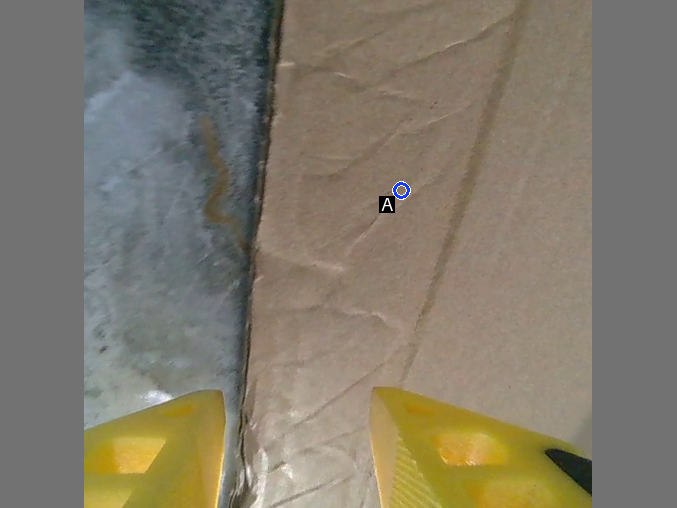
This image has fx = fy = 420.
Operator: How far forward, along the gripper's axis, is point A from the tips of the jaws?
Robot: 0.8 inches.
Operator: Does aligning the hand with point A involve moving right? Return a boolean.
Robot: True
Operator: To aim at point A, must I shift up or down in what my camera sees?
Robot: Up.
